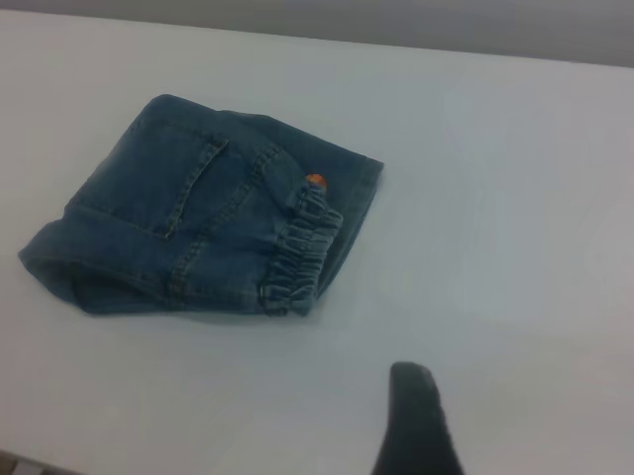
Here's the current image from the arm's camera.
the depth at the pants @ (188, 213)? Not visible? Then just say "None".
555 mm
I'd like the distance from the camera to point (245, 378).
467 mm
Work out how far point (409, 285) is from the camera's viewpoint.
509 mm
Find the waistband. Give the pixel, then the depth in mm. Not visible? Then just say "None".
(298, 259), 514 mm
